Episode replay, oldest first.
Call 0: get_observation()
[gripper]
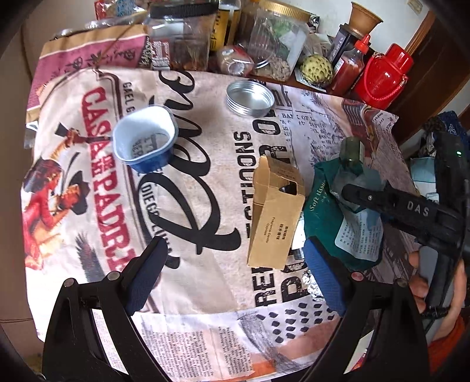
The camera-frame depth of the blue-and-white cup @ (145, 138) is 0.20 m.
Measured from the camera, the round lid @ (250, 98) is 0.24 m away.
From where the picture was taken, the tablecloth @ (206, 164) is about 0.20 m away.
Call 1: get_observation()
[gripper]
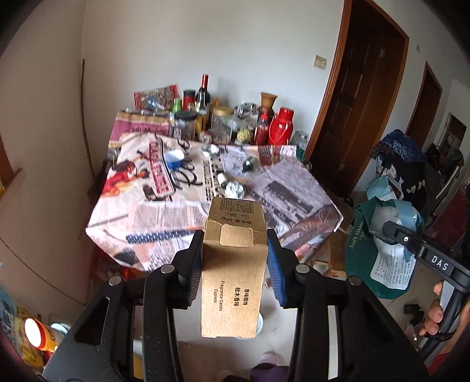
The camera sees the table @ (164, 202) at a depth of 0.47 m.
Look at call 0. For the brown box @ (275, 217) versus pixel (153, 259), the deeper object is the brown box @ (275, 217).
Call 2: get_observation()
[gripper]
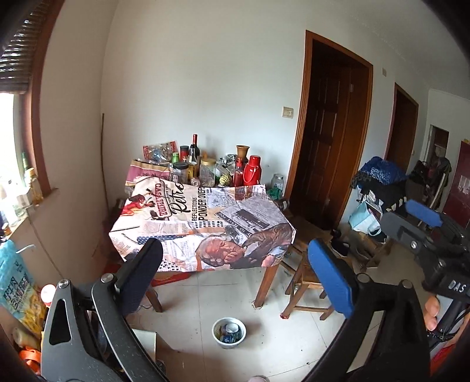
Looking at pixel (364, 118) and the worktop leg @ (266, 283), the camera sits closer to the worktop leg @ (266, 283).
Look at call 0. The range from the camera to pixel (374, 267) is 0.18 m.
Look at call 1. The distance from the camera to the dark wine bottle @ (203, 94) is 0.70 m.
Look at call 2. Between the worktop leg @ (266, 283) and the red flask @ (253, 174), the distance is 0.64 m.
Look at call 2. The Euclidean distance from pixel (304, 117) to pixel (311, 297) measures 1.41 m.
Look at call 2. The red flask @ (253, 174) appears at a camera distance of 1.03 m.
